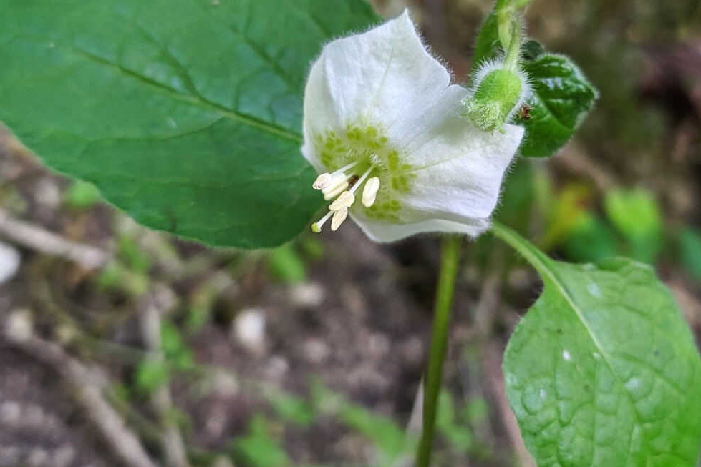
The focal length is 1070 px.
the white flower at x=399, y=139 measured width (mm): 26
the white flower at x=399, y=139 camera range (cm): 14
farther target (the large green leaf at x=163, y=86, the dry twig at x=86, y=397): dry twig
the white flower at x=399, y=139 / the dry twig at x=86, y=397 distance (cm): 11
